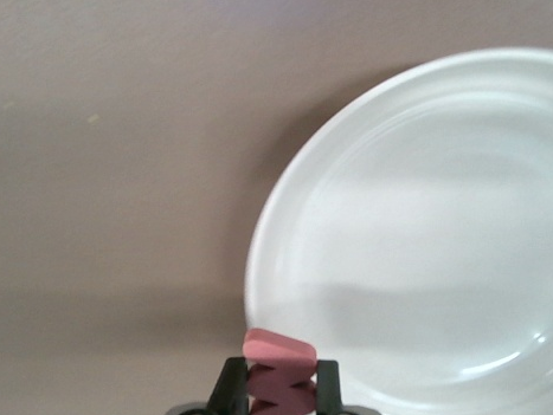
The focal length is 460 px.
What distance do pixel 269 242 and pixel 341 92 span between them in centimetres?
6.9

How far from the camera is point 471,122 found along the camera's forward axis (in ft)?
0.602

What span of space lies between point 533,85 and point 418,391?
0.154 metres

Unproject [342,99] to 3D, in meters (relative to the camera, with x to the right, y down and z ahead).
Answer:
(0.028, -0.045, 0.189)

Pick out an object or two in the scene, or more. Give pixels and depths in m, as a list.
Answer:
- beige plate (489, 233): 0.200 m

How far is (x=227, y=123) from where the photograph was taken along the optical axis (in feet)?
0.637

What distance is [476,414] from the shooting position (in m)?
0.225

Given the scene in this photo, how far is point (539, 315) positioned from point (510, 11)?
14.0 cm

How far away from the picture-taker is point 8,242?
0.702 ft

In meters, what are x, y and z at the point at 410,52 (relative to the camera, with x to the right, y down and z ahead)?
(0.054, -0.063, 0.183)

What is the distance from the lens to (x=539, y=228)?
199mm

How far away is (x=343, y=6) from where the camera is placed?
179 mm

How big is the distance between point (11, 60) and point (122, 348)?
136mm

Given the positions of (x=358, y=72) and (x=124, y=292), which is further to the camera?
(x=124, y=292)

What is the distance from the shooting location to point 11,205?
20.8cm

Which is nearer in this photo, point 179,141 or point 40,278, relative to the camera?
point 179,141

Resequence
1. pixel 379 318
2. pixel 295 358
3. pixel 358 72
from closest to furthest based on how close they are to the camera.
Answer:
pixel 295 358 → pixel 358 72 → pixel 379 318

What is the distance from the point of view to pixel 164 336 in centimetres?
22.6
